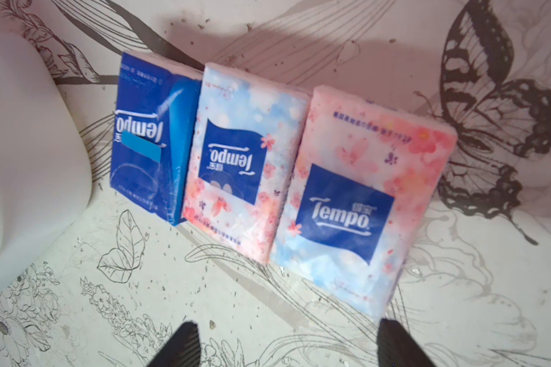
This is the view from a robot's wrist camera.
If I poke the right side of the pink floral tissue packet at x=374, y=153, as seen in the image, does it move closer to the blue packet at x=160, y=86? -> yes
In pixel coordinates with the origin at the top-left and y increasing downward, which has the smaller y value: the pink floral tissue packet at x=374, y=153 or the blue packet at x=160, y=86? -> the blue packet
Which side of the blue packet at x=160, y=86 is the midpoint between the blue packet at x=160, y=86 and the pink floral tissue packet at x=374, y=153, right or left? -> right
